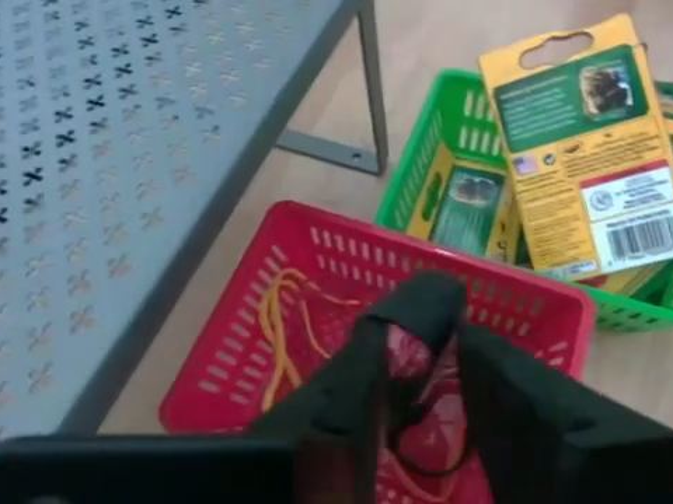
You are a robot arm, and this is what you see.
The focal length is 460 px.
**quick check: pixel [128, 417] or the red tray @ [232, 349] closer to cam?**
red tray @ [232, 349]

**please estimate depth for pixel [361, 417]
Use cm.**
6.3

**Distance of pixel [414, 221] from the lens? Use cm.**
24.5

**Does the gap between the lens and pixel [139, 28] exceed 30cm? Answer yes or no.**
No.

**Let me check the distance from pixel [599, 347] to the red tray @ [232, 349]. Use cm.**
18.3

**How far into the scene is pixel [599, 347], counting from the camera? Use cm.**
22.1

